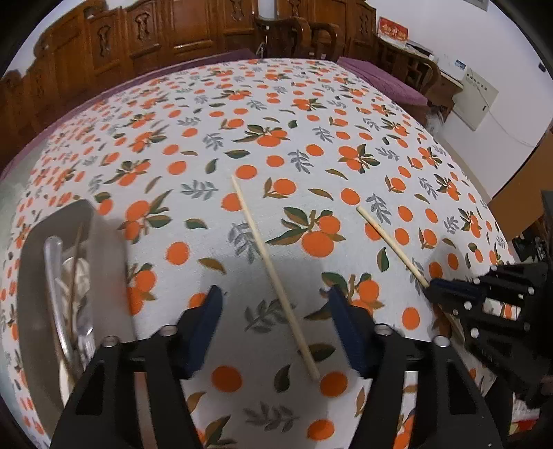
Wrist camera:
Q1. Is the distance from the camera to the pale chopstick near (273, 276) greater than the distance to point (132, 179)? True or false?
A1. False.

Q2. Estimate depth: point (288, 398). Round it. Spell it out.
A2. Twelve centimetres.

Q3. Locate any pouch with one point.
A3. Not visible.

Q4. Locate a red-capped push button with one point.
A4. Red-capped push button not visible.

